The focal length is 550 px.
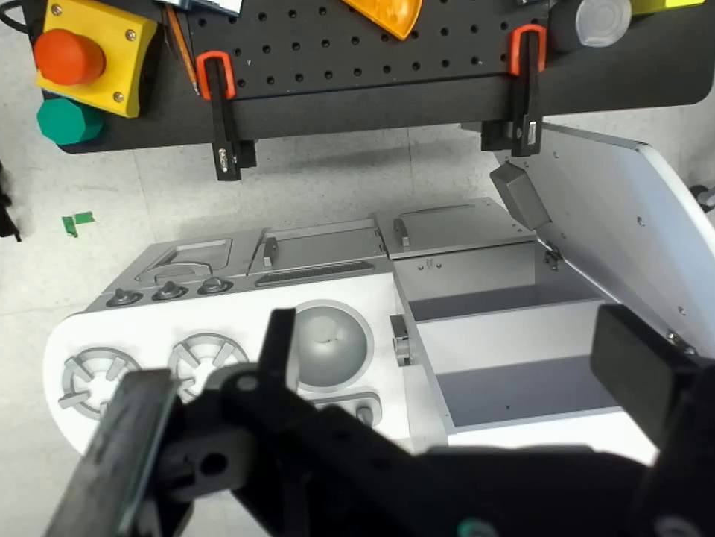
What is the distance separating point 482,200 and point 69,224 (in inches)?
37.92

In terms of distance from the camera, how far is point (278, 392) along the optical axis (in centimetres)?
11.0

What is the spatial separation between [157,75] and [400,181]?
0.81 m

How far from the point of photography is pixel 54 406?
2.874 ft

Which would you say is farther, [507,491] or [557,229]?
[557,229]

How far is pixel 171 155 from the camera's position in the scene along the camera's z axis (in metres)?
1.22

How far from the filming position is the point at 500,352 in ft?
2.35

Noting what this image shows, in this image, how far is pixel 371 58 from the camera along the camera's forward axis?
496 mm

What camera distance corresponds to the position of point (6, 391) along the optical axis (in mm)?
1416

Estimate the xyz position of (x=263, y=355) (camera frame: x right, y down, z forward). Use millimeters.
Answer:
(-22, 20, 127)

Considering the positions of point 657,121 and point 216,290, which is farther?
point 657,121

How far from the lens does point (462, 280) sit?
3.110 ft

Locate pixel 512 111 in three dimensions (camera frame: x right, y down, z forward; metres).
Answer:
(0.147, -0.148, 0.519)

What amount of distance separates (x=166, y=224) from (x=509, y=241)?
2.574 ft

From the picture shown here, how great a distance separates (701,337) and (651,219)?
135mm

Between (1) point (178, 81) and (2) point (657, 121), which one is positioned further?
(2) point (657, 121)

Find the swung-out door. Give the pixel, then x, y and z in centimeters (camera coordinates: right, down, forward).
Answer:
(619,201), at (24.6, -6.3, 51.7)

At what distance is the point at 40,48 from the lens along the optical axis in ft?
1.42
